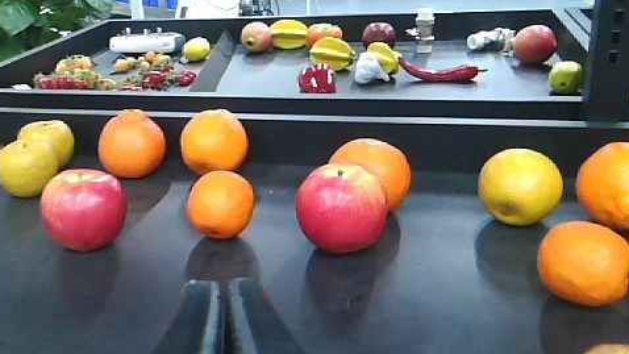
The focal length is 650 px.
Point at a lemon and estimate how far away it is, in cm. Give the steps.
Location: (26, 163)
Edge pixels: (26, 141), (26, 196)
Size in pixels = 196 - 141 = 55 px
Real size ~ 7.5 cm
Distance = focal length * real size / size in pixels = 650 * 7.5 / 55 = 88.6 cm
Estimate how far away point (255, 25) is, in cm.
159.6
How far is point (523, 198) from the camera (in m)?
0.685
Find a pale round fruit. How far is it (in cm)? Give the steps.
Location: (520, 180)
Edge pixels: (491, 214), (548, 157)
Size in pixels = sqrt((548 - 491)**2 + (214 - 157)**2) = 81 px
Real size ~ 8.3 cm
Distance = focal length * real size / size in pixels = 650 * 8.3 / 81 = 66.6 cm
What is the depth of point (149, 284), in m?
0.657
